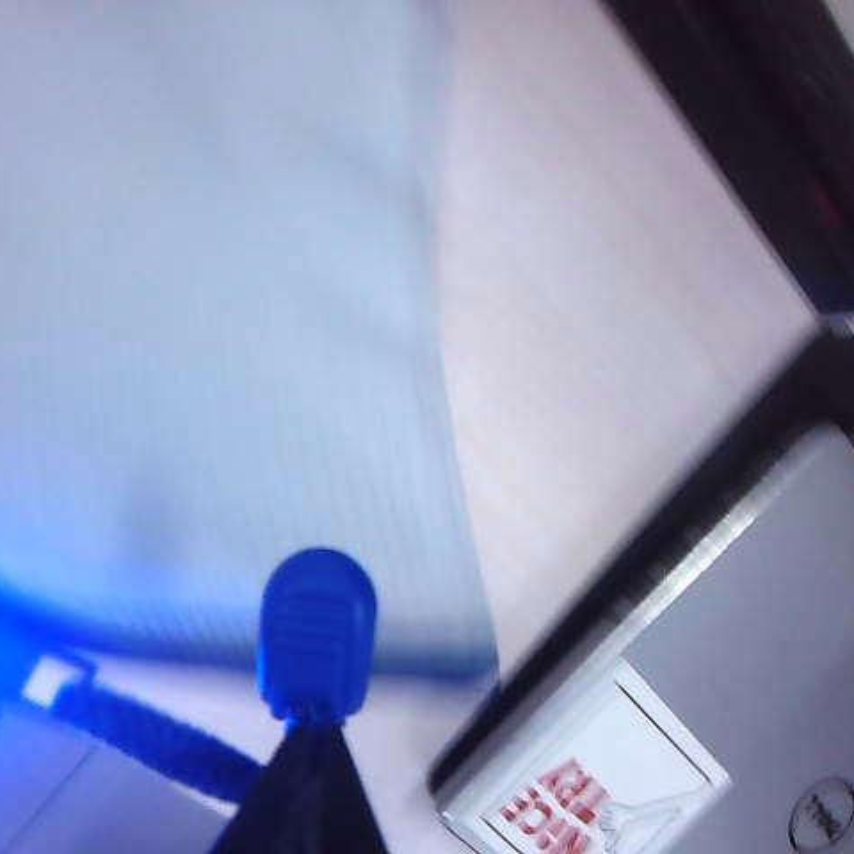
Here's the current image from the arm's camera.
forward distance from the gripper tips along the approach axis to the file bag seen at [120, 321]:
17.6 centimetres
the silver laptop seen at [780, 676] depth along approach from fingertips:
18.3 centimetres
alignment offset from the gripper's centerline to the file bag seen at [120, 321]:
8.4 centimetres left / 2.6 centimetres down
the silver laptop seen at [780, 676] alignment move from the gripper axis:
16.9 centimetres right / 19.4 centimetres down
